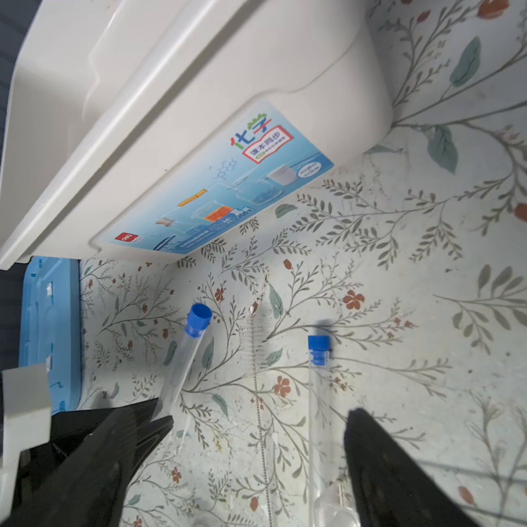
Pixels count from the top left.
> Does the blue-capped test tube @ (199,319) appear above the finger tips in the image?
yes
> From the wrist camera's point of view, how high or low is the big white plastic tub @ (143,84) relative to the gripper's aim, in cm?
9.2 up
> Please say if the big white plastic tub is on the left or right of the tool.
left
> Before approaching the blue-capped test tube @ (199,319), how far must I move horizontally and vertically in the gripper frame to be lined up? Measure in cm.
2.7 to the left, 4.1 down
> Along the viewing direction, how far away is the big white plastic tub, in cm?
11.8
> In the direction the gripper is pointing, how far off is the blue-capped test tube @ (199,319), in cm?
10.4
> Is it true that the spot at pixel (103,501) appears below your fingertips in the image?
yes
